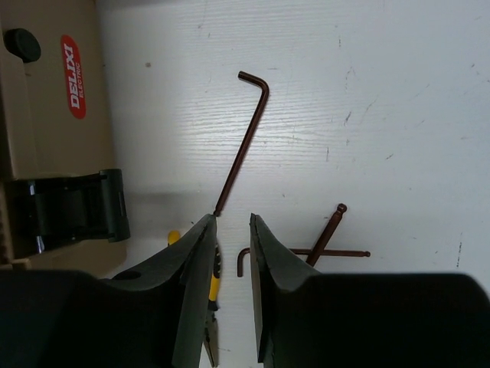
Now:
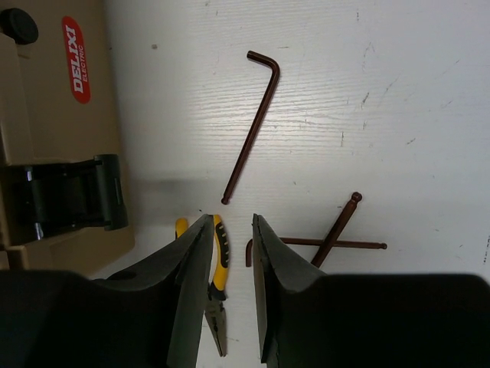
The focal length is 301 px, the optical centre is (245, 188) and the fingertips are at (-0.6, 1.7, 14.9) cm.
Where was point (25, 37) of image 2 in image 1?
[29, 55]
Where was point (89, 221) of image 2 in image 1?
[91, 233]
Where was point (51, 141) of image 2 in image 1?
[50, 155]
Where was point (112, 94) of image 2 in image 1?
[106, 110]
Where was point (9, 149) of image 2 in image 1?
[16, 164]
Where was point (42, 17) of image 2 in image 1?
[42, 35]
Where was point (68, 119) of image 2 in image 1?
[66, 134]
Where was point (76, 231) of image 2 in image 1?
[75, 244]
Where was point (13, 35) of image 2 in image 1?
[19, 54]
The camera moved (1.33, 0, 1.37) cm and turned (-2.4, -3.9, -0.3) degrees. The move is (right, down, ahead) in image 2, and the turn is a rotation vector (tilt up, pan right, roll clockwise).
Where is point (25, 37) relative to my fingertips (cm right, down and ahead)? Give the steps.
Same point in image 1: (29, 55)
Lens distortion: small
Without the rotation = (29, 55) rotated by (2.4, 3.9, 0.3) degrees = (56, 45)
Disparity in x = 56 − 25 = 31 px
Pixels from centre = 56 − 245 = -189 px
Depth = (focal length × move right − pixels from centre × move ahead) / disparity = (301 × 1.33 − (-189) × 1.37) / 31 = (400.33 − (-258.93)) / 31 = 659.26 / 31 = 21.3 cm
Right of the camera ≈ -15.8 cm
Down from the camera ≈ -10.9 cm
Offset = (right, down, depth) − fingertips = (-15.8, -10.9, 21.3) − (-0.6, 1.7, 14.9) = (-15.2, -12.6, 6.4) cm
Between the fingers? no
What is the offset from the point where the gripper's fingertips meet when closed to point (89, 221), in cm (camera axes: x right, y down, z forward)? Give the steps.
Same point in image 1: (91, 233)
Lens distortion: small
Without the rotation = (91, 233) rotated by (2.4, 3.9, 0.3) degrees = (117, 218)
Disparity in x = 117 − 89 = 28 px
Pixels from centre = 117 − 245 = -128 px
Depth = (focal length × move right − pixels from centre × move ahead) / disparity = (301 × 1.33 − (-128) × 1.37) / 28 = (400.33 − (-175.36)) / 28 = 575.69 / 28 = 20.6 cm
Right of the camera = (x − centre x) × depth / focal length = (89 − 245) × 20.6 / 301 = -10.7 cm
Down from the camera = (y − centre y) × depth / focal length = (221 − 188) × 20.6 / 301 = 2.3 cm
Offset = (right, down, depth) − fingertips = (-10.7, 2.3, 20.6) − (-0.6, 1.7, 14.9) = (-10.1, 0.6, 5.7) cm
Between the fingers? no
